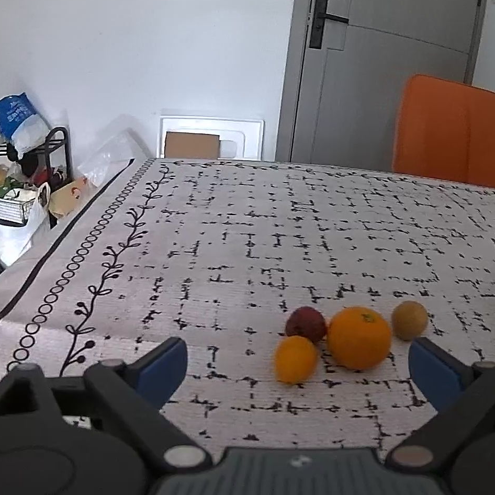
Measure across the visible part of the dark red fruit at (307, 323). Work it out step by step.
Physical size ≈ 2.4 cm
Edge pixels: (288, 318), (326, 329)
Size in the image = √((326 - 288)² + (329 - 318)²) = 40 px
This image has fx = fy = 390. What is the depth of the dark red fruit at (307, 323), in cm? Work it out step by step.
Depth = focal length · physical size / size in the image = 390 · 2.4 / 40 = 23.4 cm
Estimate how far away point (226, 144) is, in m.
1.67
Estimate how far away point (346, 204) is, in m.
0.43
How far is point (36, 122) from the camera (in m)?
1.40
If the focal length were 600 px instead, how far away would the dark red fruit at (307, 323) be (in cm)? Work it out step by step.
Depth = focal length · physical size / size in the image = 600 · 2.4 / 40 = 36.0 cm
